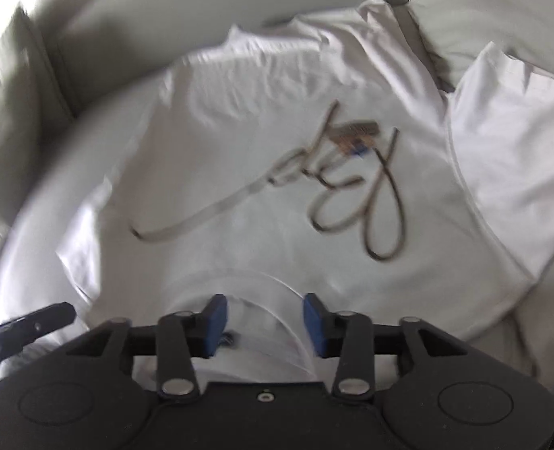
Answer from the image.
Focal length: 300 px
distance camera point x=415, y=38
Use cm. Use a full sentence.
The distance from the camera to point x=415, y=38 is 31 cm.
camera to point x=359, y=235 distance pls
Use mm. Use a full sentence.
Point x=359, y=235 lies at roughly 186 mm from the camera.
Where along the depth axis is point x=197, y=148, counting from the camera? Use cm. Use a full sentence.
From the viewpoint of this photo, point x=197, y=148 is 31 cm away.
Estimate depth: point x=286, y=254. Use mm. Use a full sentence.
The distance between the lens and point x=286, y=254 is 196 mm.
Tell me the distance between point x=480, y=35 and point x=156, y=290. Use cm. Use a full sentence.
The vector from point x=480, y=35 to point x=156, y=290 has a length of 40 cm.
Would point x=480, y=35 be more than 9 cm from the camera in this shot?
Yep
